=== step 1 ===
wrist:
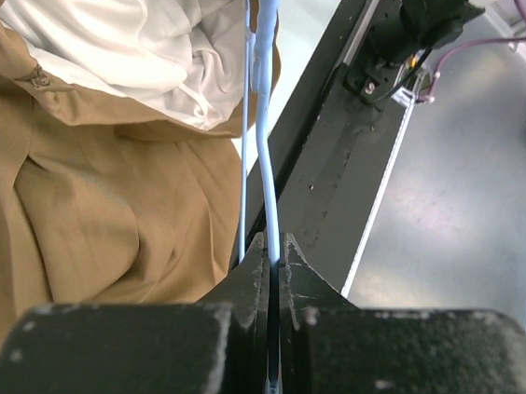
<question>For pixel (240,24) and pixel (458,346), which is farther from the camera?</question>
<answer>Pixel (240,24).</answer>
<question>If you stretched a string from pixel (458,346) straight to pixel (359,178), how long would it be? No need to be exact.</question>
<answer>440 mm.</answer>
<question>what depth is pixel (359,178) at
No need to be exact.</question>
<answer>457 mm.</answer>
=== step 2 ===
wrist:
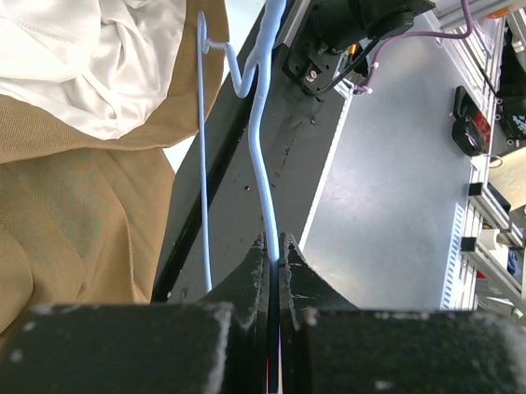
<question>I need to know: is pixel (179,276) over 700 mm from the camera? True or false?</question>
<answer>False.</answer>
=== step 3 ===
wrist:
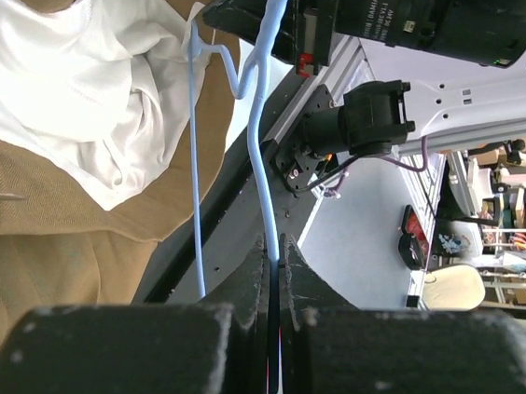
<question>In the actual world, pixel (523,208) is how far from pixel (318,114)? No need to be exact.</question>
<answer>4282 mm.</answer>
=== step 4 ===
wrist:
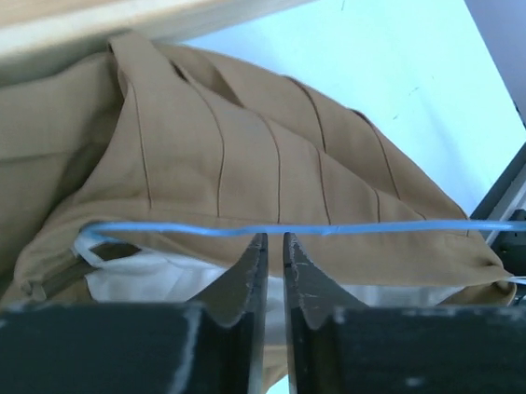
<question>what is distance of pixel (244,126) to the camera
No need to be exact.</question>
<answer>232 mm.</answer>
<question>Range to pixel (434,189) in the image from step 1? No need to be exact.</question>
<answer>515 mm.</answer>
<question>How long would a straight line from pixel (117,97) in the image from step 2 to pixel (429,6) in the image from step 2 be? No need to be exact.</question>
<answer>321 mm.</answer>
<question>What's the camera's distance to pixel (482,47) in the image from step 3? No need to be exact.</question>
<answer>192 mm.</answer>
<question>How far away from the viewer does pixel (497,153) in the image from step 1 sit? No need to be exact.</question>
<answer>600 mm.</answer>
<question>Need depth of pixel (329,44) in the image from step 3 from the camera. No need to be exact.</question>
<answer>218 mm.</answer>
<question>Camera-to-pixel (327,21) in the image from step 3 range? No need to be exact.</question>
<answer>205 mm.</answer>
